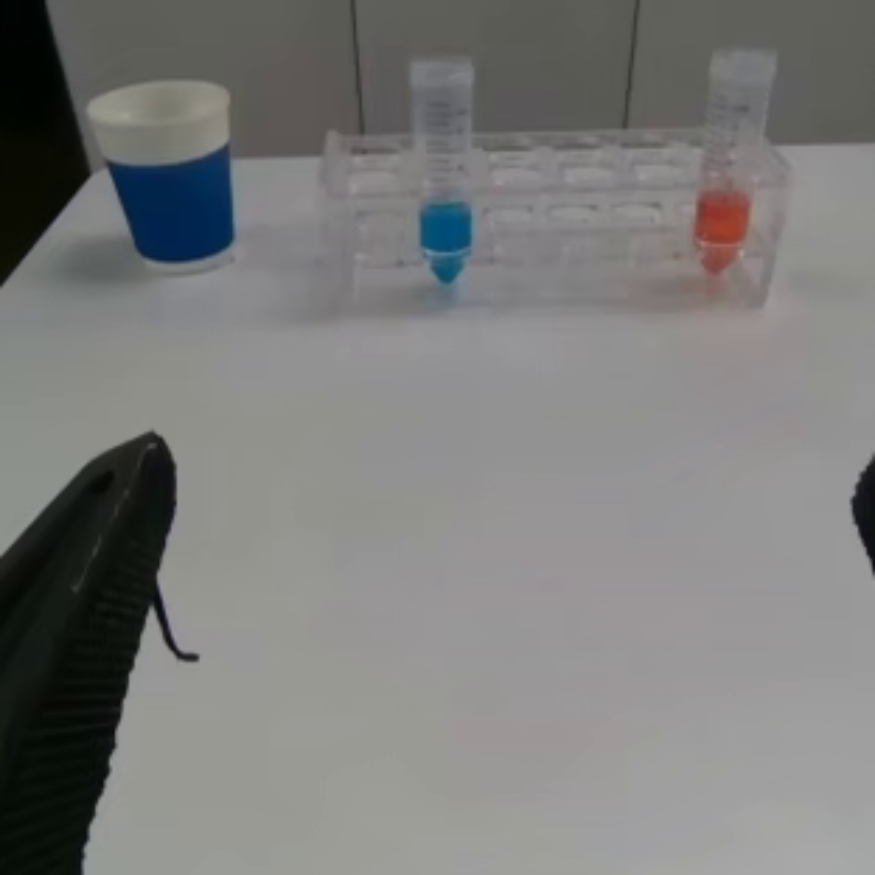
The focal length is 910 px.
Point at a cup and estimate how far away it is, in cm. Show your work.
Location: (161, 116)
Opposite edges: (157, 82), (165, 270)
Apparent size = √((165 − 157)² + (270 − 82)²) = 188 px
Physical size ≈ 10.7 cm
Depth = focal length × physical size ÷ apparent size = 910 × 10.7 ÷ 188 = 51.8 cm
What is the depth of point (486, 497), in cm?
37.7
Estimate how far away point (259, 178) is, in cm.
65.3
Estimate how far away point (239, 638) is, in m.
0.323
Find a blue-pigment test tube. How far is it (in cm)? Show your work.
Location: (441, 74)
Opposite edges: (441, 57), (441, 281)
Apparent size = 281 − 57 = 224 px
Physical size ≈ 10.9 cm
Depth = focal length × physical size ÷ apparent size = 910 × 10.9 ÷ 224 = 44.3 cm
